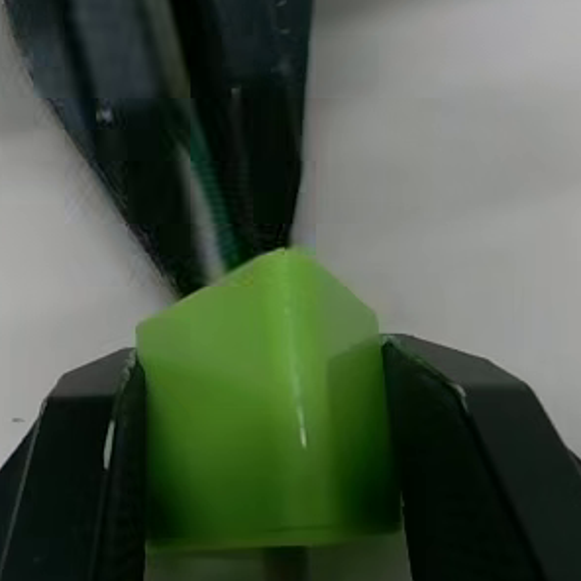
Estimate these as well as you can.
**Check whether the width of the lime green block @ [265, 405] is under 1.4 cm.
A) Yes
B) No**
B) No

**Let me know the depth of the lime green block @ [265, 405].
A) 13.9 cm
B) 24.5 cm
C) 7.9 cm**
C) 7.9 cm

